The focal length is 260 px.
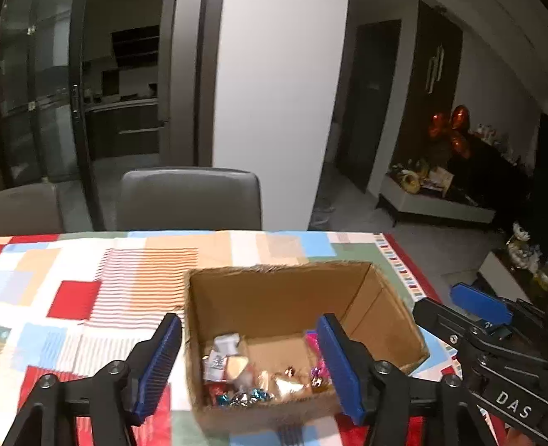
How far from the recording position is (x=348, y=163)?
124.05 inches

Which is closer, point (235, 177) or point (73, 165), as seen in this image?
point (235, 177)

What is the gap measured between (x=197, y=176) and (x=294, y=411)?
54.7 centimetres

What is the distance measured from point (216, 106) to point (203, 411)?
1199 millimetres

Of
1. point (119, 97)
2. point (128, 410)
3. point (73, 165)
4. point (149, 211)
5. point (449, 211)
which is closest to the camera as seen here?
point (128, 410)

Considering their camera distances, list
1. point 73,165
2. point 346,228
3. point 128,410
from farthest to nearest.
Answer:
point 346,228 → point 73,165 → point 128,410

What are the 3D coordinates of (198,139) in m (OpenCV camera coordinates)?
(-0.359, -0.417, 1.171)

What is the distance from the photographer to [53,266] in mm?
389

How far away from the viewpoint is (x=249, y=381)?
27.2cm

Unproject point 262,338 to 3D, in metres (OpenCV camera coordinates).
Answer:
(-0.014, 0.167, 0.346)

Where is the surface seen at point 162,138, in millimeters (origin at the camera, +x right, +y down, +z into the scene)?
(-642, -520, 1358)

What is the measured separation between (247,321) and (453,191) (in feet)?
9.708

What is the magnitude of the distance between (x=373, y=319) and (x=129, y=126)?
3273 mm

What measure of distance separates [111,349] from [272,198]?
1.220 metres

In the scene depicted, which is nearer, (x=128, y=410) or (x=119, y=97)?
(x=128, y=410)

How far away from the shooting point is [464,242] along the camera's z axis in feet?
7.652

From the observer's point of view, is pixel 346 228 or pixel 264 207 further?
pixel 346 228

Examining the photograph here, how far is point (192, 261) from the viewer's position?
476 millimetres

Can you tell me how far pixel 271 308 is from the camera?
12.19 inches

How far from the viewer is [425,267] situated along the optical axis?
1.812 m

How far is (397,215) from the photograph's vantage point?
7.452ft

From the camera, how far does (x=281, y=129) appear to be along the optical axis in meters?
1.226

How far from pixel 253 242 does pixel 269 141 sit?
2.730 feet
